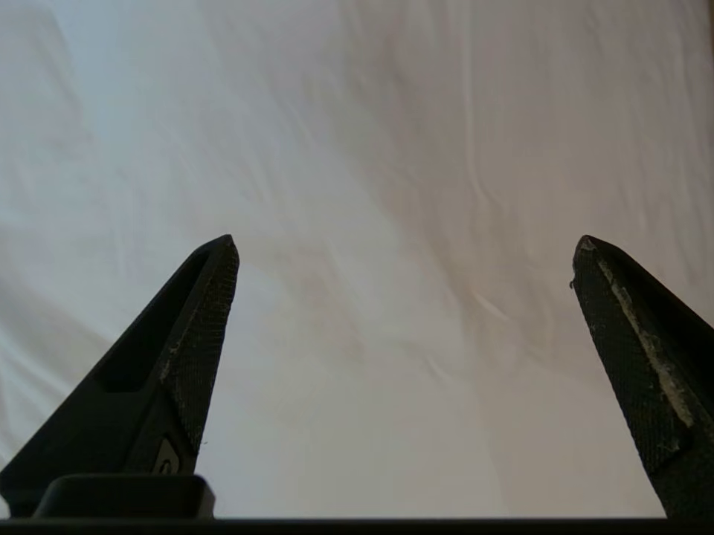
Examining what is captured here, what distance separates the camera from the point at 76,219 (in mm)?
368

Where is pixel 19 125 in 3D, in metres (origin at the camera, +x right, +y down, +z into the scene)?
(-0.249, -0.105, 0.359)

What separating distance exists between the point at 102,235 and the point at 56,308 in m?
0.067

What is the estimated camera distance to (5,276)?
368mm

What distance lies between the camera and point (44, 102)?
0.359m

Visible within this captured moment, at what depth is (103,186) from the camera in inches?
14.36

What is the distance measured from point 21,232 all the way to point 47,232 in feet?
0.060

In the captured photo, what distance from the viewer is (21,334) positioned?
0.372 m

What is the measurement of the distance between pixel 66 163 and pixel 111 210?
48mm

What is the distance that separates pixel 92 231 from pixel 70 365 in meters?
0.107

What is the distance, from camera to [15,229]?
36.5 cm

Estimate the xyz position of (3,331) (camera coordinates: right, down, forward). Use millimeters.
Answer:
(-270, 49, 371)

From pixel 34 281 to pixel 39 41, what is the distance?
17.7cm

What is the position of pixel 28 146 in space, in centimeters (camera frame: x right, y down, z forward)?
(-24.4, -9.0, 36.1)

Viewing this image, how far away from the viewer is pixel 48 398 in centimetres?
37.7

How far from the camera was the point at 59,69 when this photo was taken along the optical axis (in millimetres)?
357

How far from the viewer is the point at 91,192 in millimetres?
366
